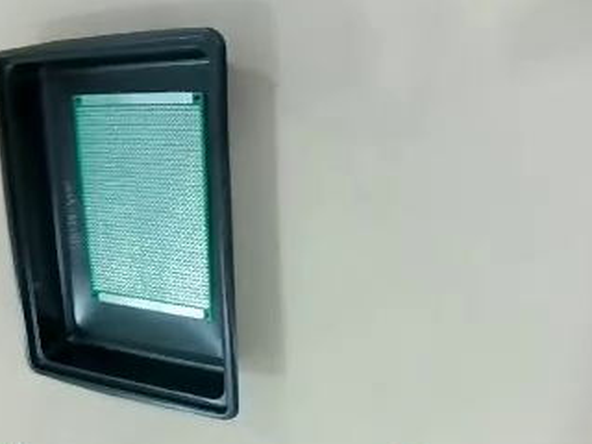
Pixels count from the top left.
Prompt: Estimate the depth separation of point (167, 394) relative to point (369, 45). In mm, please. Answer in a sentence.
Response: It's 51 millimeters deeper.

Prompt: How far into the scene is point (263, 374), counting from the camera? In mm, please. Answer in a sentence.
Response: The camera is 343 millimeters from point (263, 374).

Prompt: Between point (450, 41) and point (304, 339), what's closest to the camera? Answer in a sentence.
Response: That's point (450, 41).

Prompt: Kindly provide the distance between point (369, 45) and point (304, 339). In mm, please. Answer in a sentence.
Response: They're about 146 millimeters apart.

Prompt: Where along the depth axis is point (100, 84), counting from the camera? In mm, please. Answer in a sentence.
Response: Point (100, 84) sits about 334 millimeters away.

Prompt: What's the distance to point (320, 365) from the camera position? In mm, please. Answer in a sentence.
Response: It's 329 millimeters away.

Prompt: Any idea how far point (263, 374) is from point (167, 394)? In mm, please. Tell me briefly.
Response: 52 millimeters or so.

